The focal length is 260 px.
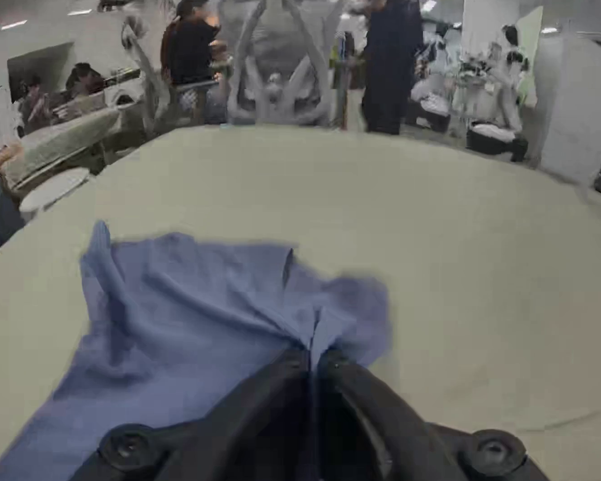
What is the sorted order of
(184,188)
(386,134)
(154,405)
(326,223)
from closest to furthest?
(154,405) < (326,223) < (184,188) < (386,134)

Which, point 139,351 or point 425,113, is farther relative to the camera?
point 425,113

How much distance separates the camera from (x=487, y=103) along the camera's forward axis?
2409 mm

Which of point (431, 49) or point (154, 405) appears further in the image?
point (431, 49)

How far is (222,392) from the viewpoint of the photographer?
0.165m

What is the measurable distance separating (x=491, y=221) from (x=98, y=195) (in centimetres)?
85.6

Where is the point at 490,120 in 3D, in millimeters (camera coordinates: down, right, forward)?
(-1518, 2405, 2437)

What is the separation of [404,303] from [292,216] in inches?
8.42

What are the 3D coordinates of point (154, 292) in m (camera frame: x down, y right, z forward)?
(0.057, -0.159, 0.249)

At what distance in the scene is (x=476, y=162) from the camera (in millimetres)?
653

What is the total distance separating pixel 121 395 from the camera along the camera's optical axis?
0.506 feet

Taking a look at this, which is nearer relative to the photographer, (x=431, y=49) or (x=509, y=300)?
(x=509, y=300)

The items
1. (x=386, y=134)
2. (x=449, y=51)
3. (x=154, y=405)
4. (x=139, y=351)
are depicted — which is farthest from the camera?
(x=449, y=51)

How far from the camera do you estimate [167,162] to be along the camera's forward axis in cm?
63.2

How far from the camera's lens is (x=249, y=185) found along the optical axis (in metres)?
0.491

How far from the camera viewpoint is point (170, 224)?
0.382 metres

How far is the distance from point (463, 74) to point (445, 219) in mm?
3302

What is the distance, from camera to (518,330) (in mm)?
207

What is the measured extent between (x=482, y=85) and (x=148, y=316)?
12.448ft

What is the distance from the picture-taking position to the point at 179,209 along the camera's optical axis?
1.377ft

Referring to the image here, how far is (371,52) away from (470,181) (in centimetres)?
93.8

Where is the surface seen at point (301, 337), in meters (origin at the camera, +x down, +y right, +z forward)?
(0.078, 0.000, 0.199)

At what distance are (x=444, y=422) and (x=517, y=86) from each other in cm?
310.2
